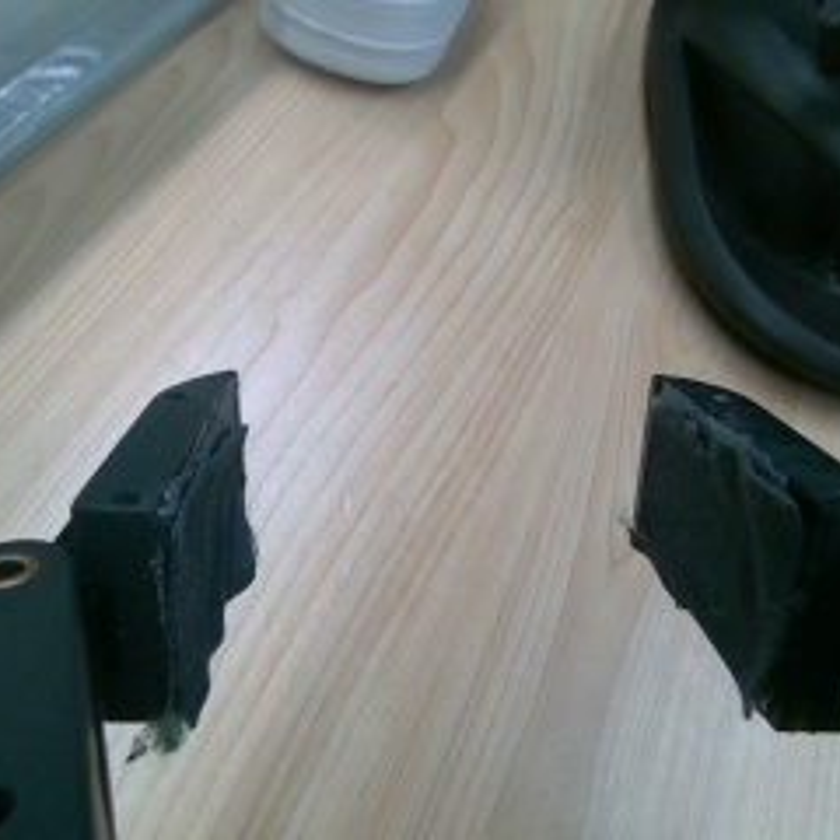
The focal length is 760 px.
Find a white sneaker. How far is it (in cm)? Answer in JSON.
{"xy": [369, 40], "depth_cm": 29.2}
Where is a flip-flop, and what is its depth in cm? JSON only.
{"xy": [796, 183], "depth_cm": 28.9}
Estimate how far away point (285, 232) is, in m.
0.27
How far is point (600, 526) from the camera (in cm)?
23.7
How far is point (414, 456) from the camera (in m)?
0.23
